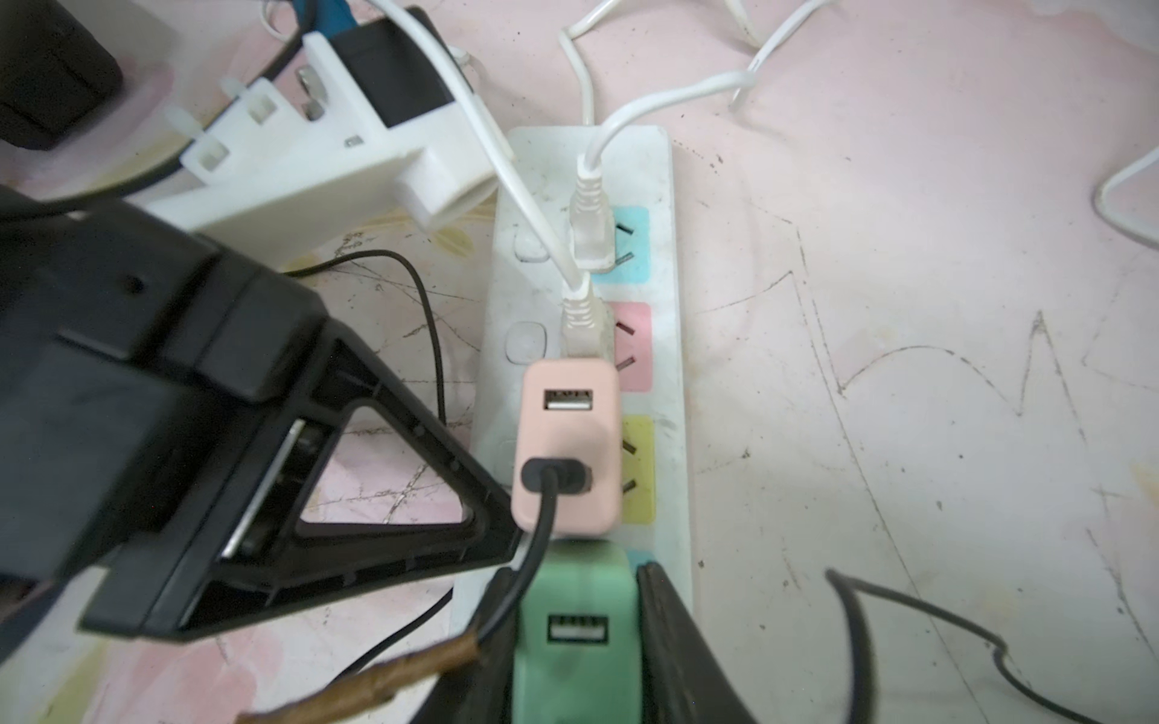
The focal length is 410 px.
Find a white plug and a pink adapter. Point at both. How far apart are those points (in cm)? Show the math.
White plug: pixel (593, 222), depth ≈ 15.2 cm
Pink adapter: pixel (569, 441), depth ≈ 10.1 cm
Gap in the image plane ≈ 6.7 cm
Depth gap = 15.2 - 10.1 = 5.1 cm
Distance = sqrt(gap in the image plane^2 + depth gap^2) = sqrt(6.7^2 + 5.1^2) = 8.4 cm
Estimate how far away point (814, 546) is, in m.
0.162
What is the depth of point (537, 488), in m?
0.094
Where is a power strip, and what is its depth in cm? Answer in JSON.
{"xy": [641, 285], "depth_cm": 16.6}
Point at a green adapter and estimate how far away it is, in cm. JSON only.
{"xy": [577, 682], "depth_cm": 7.8}
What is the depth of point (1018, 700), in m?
0.145
